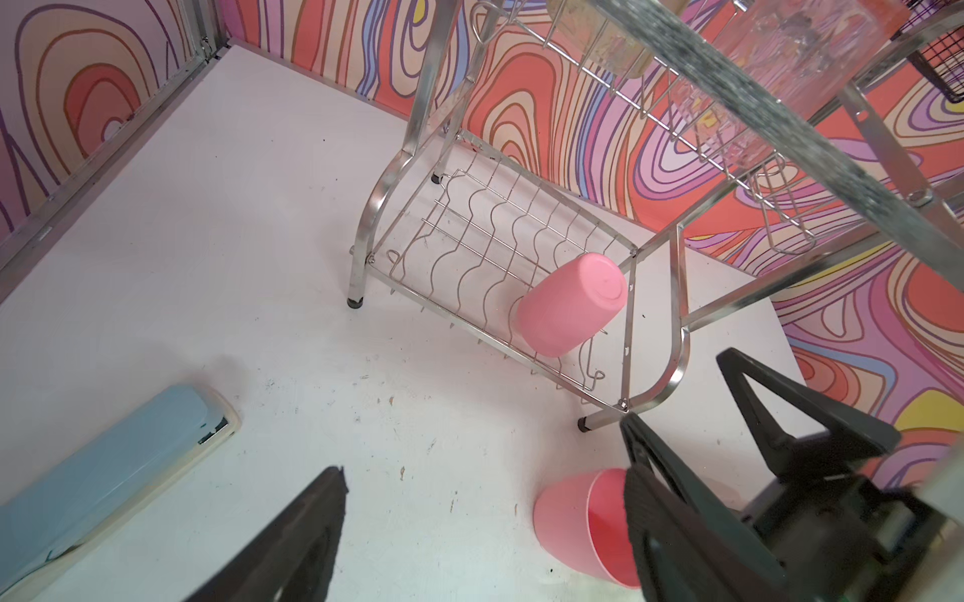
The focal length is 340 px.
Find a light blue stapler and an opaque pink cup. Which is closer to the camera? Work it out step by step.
Light blue stapler: at (182, 412), depth ≈ 22.3 cm
Opaque pink cup: at (577, 299), depth ≈ 31.2 cm
Depths: 22.3 < 31.2
Closer: light blue stapler
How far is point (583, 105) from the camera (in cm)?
54.7
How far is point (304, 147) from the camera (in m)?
0.436
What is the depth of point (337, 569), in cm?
27.0
